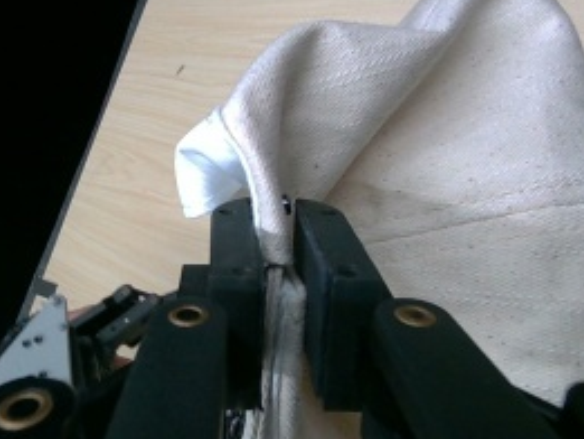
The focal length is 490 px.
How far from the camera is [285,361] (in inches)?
3.67

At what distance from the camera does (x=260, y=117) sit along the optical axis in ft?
0.37

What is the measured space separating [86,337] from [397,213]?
0.790 feet

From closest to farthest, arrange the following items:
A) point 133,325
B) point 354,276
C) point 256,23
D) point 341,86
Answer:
1. point 354,276
2. point 341,86
3. point 133,325
4. point 256,23

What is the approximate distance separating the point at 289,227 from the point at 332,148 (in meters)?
0.04

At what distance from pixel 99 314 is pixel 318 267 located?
28.0 cm

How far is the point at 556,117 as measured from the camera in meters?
0.17

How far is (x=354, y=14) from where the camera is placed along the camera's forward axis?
0.47m

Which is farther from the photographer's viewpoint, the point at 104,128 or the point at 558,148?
the point at 104,128

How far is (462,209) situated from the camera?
0.17m

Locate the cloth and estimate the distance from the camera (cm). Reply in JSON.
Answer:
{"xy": [475, 164], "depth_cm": 17.4}

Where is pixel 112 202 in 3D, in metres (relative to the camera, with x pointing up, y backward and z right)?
(0.020, -0.569, -0.218)

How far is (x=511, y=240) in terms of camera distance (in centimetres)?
17.2

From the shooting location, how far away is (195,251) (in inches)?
19.61

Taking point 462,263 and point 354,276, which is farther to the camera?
point 462,263

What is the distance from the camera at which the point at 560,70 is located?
17.3 cm

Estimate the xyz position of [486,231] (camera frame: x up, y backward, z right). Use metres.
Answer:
(-0.004, -0.173, 0.065)

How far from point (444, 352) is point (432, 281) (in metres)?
0.11
